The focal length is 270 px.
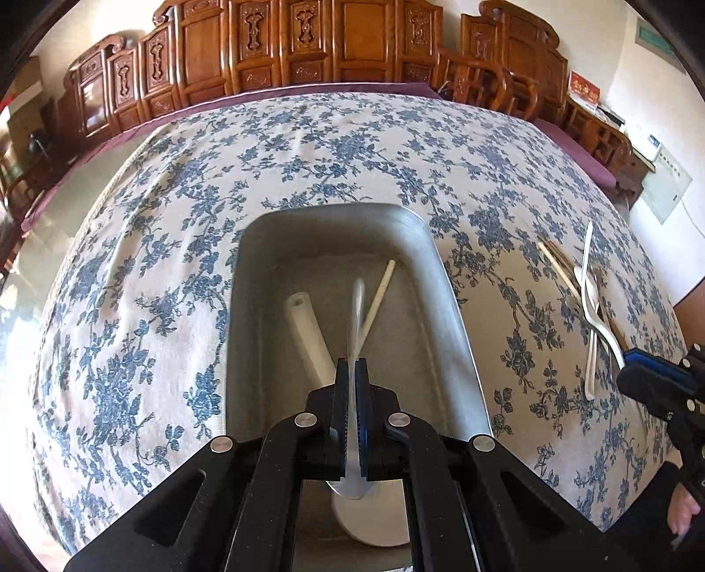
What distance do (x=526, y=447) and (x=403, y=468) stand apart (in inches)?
5.83

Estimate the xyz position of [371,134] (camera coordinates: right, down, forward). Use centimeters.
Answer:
(2.9, -24.7, 35.1)

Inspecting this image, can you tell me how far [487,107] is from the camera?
62.7cm

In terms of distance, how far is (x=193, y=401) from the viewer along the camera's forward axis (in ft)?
0.51

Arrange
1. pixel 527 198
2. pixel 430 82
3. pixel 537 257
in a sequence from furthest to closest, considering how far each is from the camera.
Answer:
1. pixel 430 82
2. pixel 527 198
3. pixel 537 257

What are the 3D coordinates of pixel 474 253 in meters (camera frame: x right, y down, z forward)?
(0.114, -0.043, 0.232)

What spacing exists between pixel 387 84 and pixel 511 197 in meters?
0.98

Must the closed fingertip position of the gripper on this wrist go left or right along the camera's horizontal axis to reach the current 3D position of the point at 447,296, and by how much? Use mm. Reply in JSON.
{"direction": "right", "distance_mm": 54}

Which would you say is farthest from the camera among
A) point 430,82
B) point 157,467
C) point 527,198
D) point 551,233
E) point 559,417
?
point 430,82

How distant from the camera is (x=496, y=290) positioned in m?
0.21

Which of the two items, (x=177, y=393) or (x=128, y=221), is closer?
(x=177, y=393)

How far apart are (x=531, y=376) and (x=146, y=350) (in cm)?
30.6

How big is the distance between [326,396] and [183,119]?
2.196 ft

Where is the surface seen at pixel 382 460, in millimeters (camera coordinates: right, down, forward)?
(9, 46, 67)

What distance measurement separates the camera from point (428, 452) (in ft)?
0.21

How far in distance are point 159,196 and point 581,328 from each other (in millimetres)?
511

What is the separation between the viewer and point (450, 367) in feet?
0.51

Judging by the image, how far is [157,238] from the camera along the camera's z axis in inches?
9.15

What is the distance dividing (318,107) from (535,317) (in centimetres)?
49.3

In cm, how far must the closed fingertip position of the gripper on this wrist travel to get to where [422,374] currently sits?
6.5

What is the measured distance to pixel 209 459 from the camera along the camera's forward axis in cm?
5.8

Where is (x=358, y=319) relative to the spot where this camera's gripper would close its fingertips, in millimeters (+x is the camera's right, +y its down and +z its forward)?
(5, -20, 60)

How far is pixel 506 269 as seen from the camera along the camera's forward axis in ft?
0.74

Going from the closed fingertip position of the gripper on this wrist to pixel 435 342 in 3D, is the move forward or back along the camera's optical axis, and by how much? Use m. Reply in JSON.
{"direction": "forward", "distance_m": 0.049}

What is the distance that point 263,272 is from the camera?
0.623ft

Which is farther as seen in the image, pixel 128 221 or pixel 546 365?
pixel 128 221

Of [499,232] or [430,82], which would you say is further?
[430,82]
